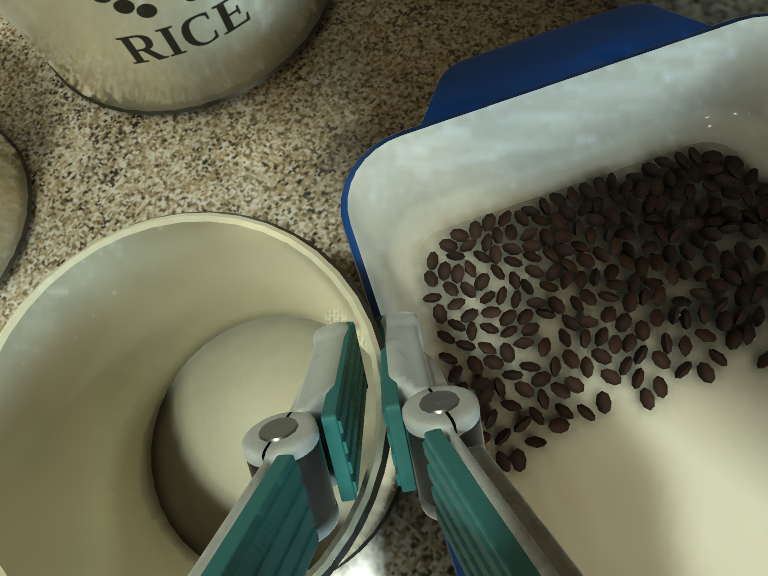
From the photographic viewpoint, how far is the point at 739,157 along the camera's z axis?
27.4 cm

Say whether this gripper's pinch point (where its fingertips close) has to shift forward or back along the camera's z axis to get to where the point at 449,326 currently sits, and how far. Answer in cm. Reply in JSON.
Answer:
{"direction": "forward", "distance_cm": 9.1}

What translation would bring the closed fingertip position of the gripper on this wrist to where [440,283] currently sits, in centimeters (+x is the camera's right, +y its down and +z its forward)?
(3.1, -2.8, 9.9)

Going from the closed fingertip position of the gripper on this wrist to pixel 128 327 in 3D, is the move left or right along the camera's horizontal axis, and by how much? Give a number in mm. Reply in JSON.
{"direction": "left", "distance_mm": 94}

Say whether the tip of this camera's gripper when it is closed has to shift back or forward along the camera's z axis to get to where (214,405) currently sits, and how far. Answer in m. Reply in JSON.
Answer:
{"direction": "forward", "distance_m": 0.091}

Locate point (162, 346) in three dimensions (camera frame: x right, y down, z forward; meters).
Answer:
(-0.096, 0.025, 0.244)

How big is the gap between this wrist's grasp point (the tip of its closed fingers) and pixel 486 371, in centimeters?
9.7

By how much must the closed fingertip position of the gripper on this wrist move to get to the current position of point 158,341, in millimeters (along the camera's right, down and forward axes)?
(-92, -3, 68)

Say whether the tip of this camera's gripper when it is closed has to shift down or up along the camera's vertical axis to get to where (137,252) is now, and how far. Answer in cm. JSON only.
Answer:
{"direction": "up", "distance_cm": 3.8}

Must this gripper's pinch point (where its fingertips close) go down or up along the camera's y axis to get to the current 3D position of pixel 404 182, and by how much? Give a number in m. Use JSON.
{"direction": "up", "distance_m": 0.074}

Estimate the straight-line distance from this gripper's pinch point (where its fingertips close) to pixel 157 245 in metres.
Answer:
0.083

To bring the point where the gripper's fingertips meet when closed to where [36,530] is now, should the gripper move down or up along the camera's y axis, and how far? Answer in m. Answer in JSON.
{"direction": "down", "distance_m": 0.046}

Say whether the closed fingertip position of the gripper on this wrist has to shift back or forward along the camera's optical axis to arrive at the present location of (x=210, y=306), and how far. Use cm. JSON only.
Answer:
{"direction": "forward", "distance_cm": 7.2}

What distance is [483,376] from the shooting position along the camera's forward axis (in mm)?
253

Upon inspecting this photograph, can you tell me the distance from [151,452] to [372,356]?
0.155 m

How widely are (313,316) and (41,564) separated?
13.8cm

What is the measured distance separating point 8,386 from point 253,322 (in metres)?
0.115

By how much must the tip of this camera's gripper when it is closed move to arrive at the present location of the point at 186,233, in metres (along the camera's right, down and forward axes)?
(-0.060, -0.044, 0.011)

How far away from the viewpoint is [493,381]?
0.825ft

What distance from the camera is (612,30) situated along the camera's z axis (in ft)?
0.794
